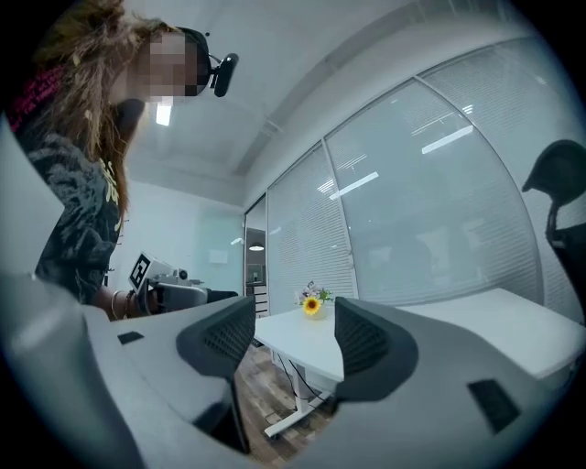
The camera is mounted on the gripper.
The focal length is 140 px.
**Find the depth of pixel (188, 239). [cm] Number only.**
197

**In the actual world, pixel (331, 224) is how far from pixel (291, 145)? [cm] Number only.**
139

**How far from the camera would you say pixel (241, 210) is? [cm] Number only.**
270

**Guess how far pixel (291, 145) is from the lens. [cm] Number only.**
174

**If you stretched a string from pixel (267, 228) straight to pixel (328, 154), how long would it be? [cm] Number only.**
116

